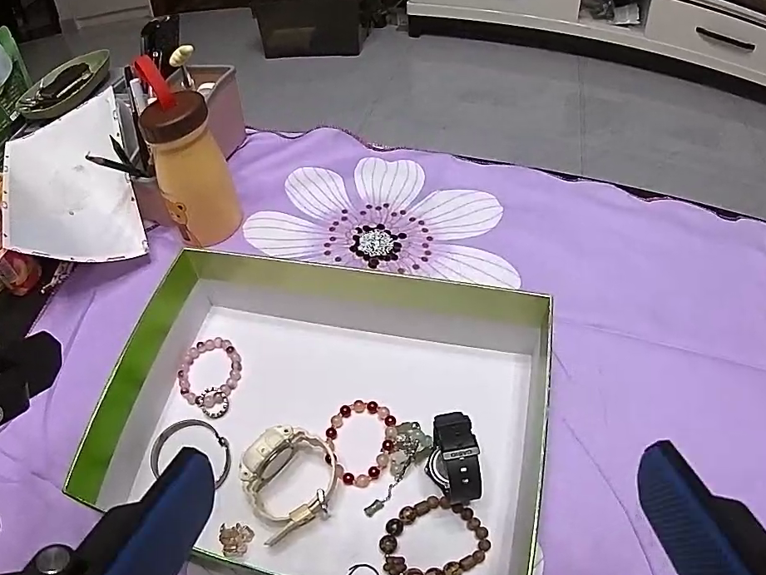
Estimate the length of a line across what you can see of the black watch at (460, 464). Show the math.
Physical span ≈ 5.4 cm
Edges: (448, 413), (470, 502)
Span in the image = √((470 − 448)² + (502 − 413)²) = 92 px
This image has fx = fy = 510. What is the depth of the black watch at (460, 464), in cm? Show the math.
Depth = focal length × physical span / span in the image = 510 × 5.4 / 92 = 29.9 cm
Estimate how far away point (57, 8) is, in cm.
202.4
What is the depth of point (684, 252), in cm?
46.1
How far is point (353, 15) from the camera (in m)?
1.520
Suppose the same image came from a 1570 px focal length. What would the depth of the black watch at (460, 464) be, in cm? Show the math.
Depth = focal length × physical span / span in the image = 1570 × 5.4 / 92 = 92.2 cm
